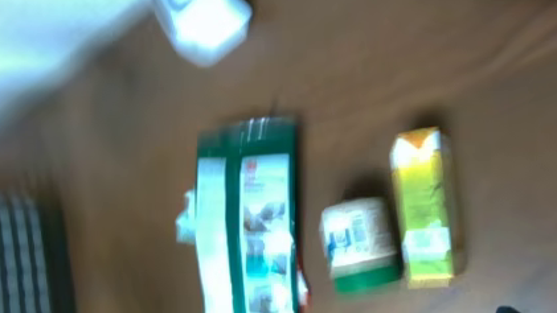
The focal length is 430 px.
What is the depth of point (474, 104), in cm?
41.2
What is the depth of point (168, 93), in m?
0.62
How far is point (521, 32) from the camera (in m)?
0.39
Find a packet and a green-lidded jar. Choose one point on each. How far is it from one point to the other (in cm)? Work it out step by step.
Packet: at (246, 152), depth: about 49.4 cm
Green-lidded jar: at (360, 251), depth: about 39.3 cm
Gap in the image plane: about 15.7 cm
Depth gap = 49.4 - 39.3 = 10.1 cm
Straight-line distance = sqrt(gap in the image plane^2 + depth gap^2) = sqrt(15.7^2 + 10.1^2) = 18.7 cm
